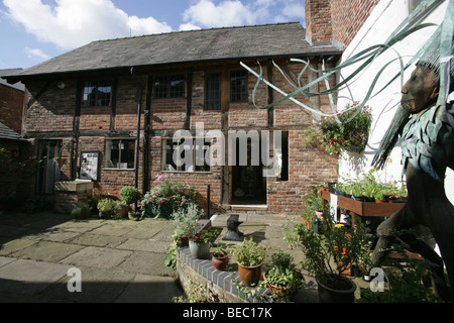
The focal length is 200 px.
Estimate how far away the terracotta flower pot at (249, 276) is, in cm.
241.2
